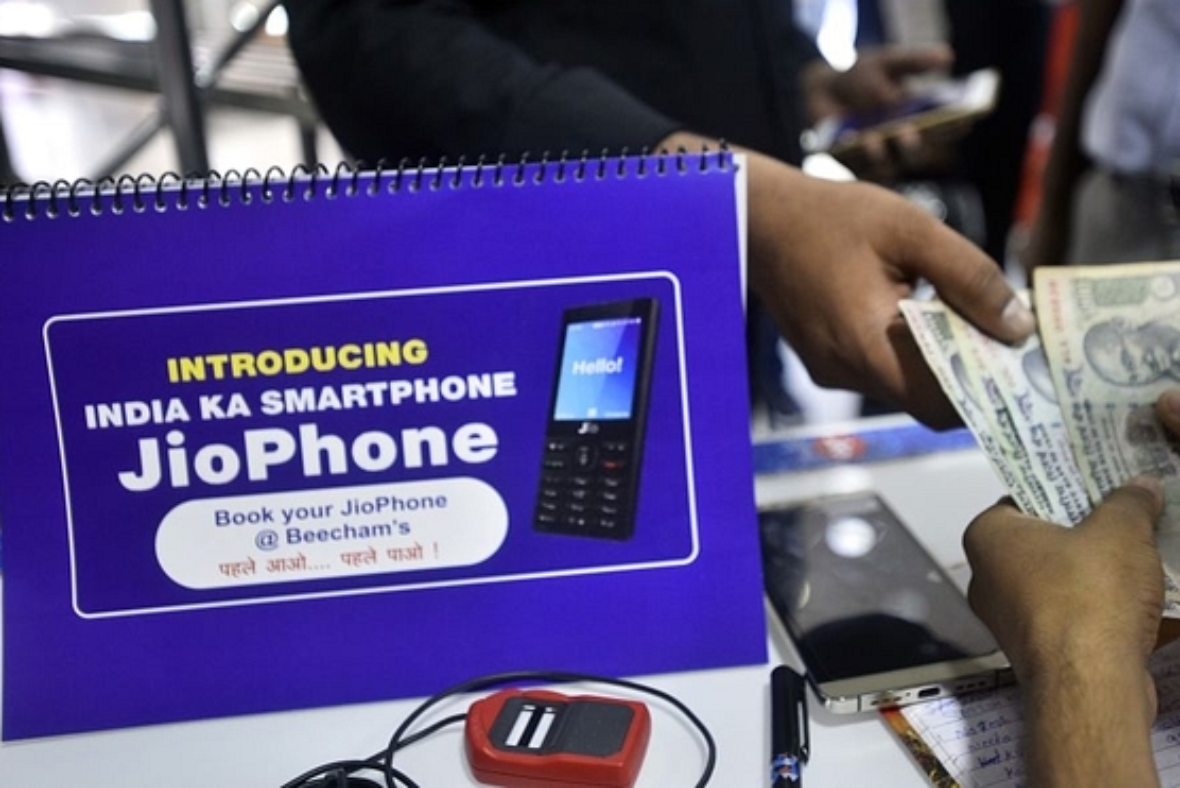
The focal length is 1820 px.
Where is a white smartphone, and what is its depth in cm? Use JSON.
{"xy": [871, 606], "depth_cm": 72.8}
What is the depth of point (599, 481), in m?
0.695
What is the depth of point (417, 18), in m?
0.805
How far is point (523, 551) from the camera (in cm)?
69.5
